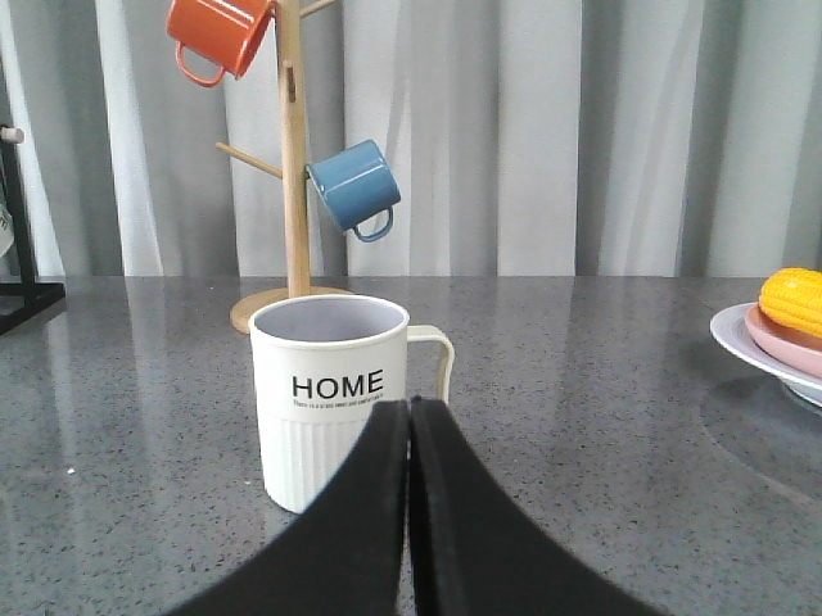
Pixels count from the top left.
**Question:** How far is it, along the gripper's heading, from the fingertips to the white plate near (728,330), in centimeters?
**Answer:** Projected onto the approach axis, the distance from the fingertips to the white plate near (728,330) comes to 34 cm.

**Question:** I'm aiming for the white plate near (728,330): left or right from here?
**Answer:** Compared with the jaws, the white plate near (728,330) is off to the right.

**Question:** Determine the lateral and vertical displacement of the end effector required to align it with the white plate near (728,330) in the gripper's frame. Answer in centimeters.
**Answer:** Aligning the claw with the white plate near (728,330) in the tool frame takes 24 cm to the right and 13 cm down.

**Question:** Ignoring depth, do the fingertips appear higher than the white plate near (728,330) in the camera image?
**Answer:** No.

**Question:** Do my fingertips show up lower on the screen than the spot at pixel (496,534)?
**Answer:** No.

